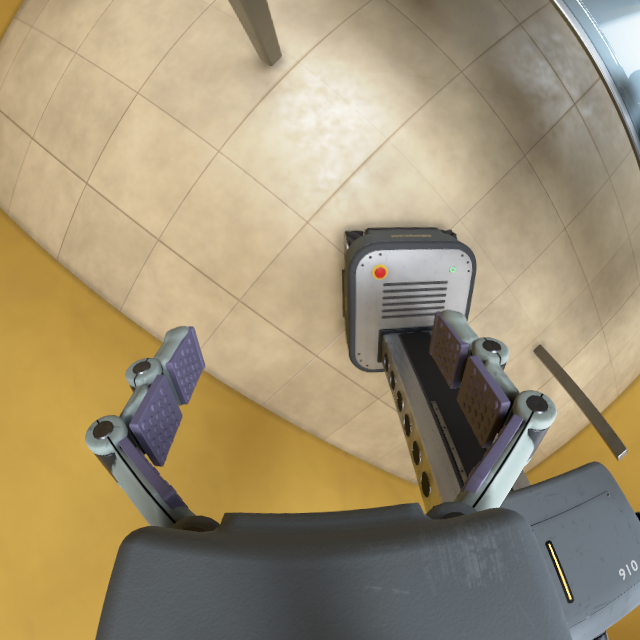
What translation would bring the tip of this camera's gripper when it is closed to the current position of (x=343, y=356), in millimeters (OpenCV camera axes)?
(103, 148, 1212)

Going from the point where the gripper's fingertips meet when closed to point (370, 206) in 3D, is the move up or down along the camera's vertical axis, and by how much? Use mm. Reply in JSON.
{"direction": "up", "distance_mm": 401}

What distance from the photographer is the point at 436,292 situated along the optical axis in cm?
93.9

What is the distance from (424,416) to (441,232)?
60.9 centimetres

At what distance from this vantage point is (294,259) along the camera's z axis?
1129 millimetres

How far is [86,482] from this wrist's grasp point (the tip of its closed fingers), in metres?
0.953

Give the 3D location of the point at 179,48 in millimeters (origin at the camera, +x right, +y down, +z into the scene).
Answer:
(-473, -915, 716)

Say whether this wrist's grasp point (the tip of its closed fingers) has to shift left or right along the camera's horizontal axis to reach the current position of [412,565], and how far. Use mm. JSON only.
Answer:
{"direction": "right", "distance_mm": 16}

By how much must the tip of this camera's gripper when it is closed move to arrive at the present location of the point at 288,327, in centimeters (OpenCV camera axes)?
(-12.5, 2.2, 113.0)

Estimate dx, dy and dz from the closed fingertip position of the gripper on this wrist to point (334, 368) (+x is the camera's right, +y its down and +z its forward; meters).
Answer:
(0.066, 0.205, 1.243)

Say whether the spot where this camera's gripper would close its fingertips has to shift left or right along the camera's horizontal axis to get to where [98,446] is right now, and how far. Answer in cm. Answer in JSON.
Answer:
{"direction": "left", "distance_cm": 6.3}

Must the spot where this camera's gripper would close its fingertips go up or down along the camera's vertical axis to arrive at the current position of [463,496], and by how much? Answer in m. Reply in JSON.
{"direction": "down", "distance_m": 0.036}

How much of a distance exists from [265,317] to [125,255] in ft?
2.067

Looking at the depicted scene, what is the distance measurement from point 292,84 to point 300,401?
51.89 inches

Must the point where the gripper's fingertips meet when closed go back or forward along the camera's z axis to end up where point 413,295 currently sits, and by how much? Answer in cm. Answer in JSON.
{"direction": "forward", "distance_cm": 80.0}

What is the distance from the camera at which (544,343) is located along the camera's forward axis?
1.379 m

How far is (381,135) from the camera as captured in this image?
91.7 centimetres

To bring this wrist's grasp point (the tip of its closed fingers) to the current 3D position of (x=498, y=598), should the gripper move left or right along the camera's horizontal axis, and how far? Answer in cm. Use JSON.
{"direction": "right", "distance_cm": 2.8}

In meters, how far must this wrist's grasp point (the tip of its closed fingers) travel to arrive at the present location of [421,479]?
0.615

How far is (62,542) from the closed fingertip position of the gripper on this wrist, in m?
0.923
